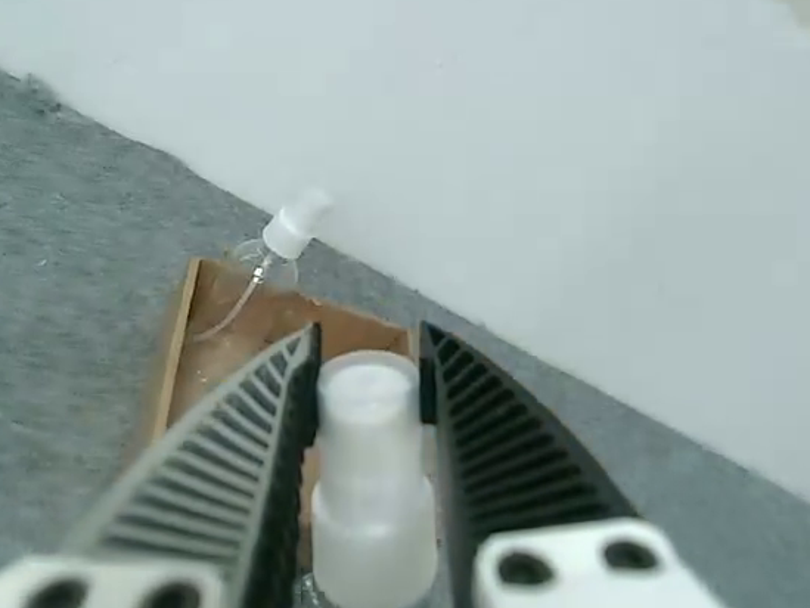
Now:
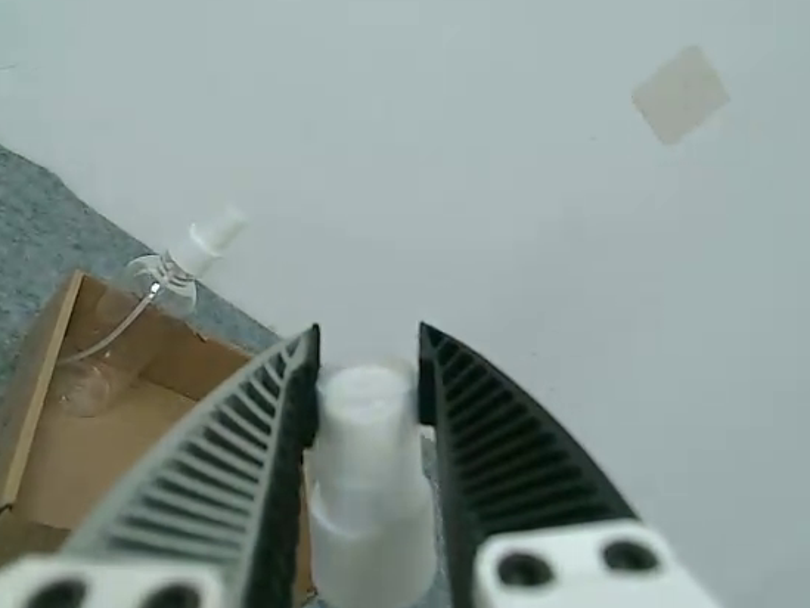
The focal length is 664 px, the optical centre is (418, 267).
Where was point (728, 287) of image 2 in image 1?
out of view
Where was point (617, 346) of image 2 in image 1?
[760, 261]
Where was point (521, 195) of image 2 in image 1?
[634, 112]
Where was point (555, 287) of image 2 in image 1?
[682, 205]
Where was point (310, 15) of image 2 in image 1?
out of view
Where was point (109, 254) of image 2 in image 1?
[231, 225]
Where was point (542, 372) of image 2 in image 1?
[675, 295]
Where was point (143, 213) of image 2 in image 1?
[257, 182]
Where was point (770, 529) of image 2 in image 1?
out of view
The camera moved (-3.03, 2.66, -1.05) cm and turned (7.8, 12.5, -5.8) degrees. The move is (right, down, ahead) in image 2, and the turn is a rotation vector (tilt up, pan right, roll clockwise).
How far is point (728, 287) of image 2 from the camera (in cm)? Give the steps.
In image 1: out of view, so can't triangulate
Depth ≈ 64.3 cm
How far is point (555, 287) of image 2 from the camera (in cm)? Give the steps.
In image 1: (682, 205)
Lens distortion: small
Without the rotation = (682, 205) rotated by (-7.8, -12.5, 5.8) degrees = (525, 315)
Parallax in x = 525 − 555 = -30 px
Pixels from centre = 525 − 418 = 107 px
Depth = (focal length × move right − pixels from centre × move ahead) / parallax = (664 × (-3.03) − 107 × (-1.05)) / (-30) = (-2011.92 − (-112.35)) / (-30) = -1899.57 / (-30) = 63.3 cm
